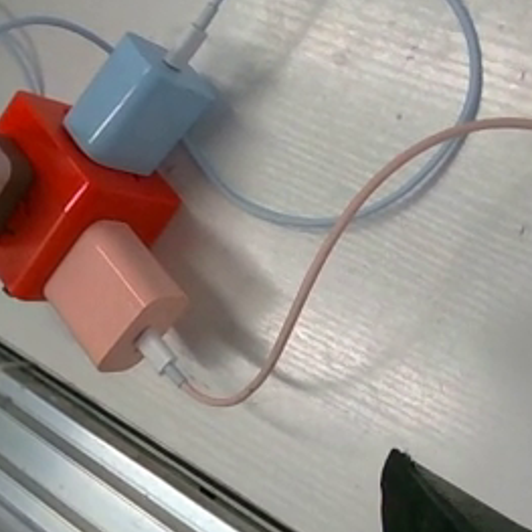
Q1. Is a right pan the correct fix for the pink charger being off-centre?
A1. no

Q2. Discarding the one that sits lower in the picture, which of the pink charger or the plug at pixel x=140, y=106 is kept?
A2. the plug

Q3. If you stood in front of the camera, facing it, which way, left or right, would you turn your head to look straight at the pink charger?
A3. right

